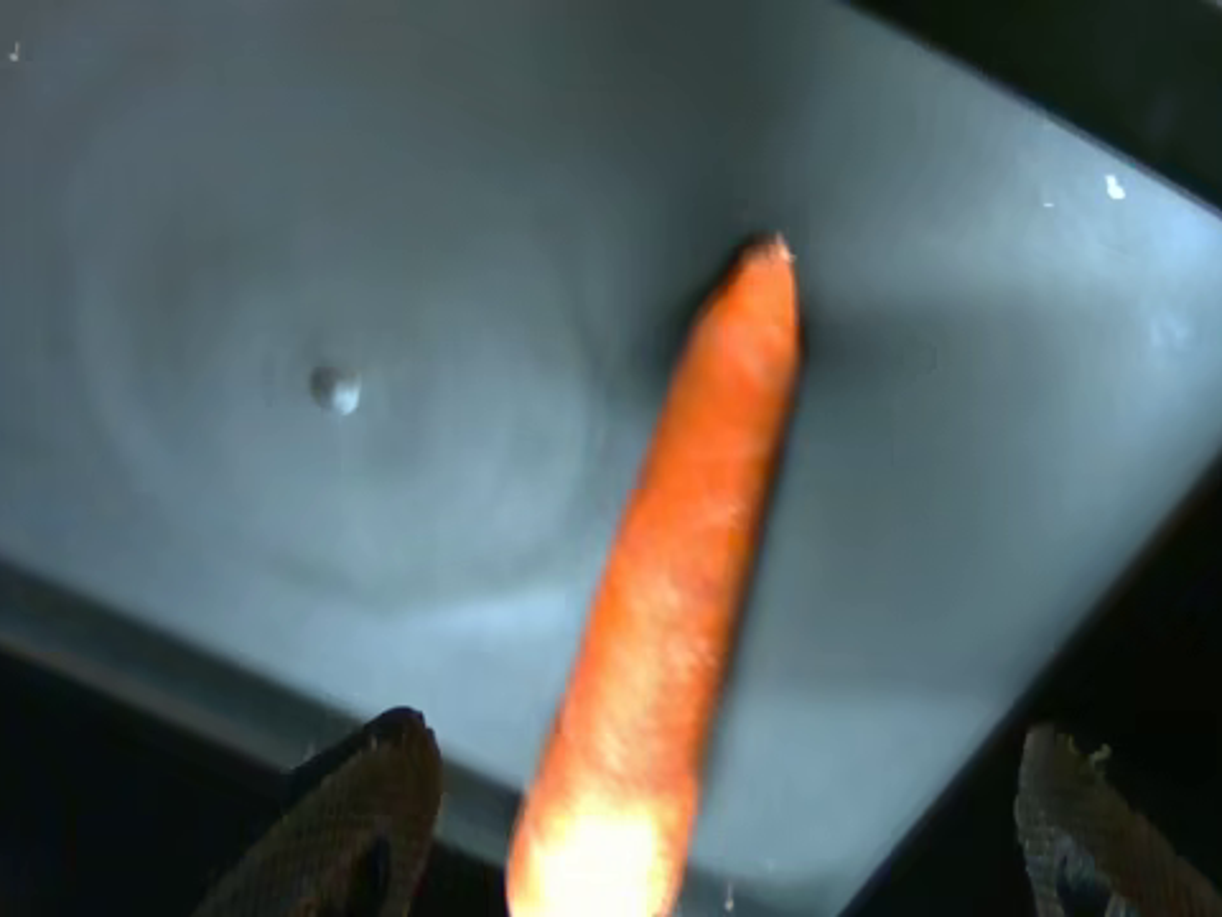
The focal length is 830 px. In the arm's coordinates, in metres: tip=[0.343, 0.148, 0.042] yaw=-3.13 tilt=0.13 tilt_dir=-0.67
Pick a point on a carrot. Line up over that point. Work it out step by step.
Carrot: at (607, 818)
Where the gripper would land: (748, 591)
Error right in the image ≈ -0.021 m
Error up in the image ≈ -0.037 m
Image right, in the arm's axes = (cos(yaw), sin(yaw)) = (cos(-3.13), sin(-3.13)) = (-1.000, -0.012)
Image up, in the arm's axes = (-sin(yaw), cos(yaw)) = (0.012, -1.000)
Move = error right × image right + error up × image up = -0.021 × (-1.000, -0.012) + (-0.037) × (0.012, -1.000) = (0.021, 0.037) m
New position = tip + move = (0.343, 0.148) + (0.021, 0.037) = (0.364, 0.185) m
Length of the move = √(0.021² + 0.037²) = 0.043 m
Lined up already (within 0.02 m)? 0.043 ≥ 0.02, so no
